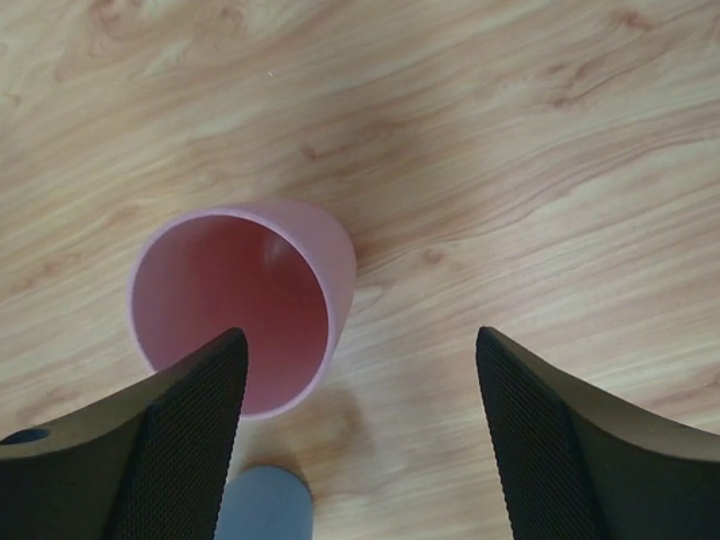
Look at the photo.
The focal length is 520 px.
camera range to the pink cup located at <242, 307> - 25 centimetres
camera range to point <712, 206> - 24 centimetres
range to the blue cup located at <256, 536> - 25 centimetres
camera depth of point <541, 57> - 24 centimetres
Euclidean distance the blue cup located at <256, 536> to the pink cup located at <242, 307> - 11 centimetres
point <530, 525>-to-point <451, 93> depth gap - 15 centimetres
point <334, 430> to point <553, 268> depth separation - 4 centimetres
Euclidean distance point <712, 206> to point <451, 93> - 13 centimetres
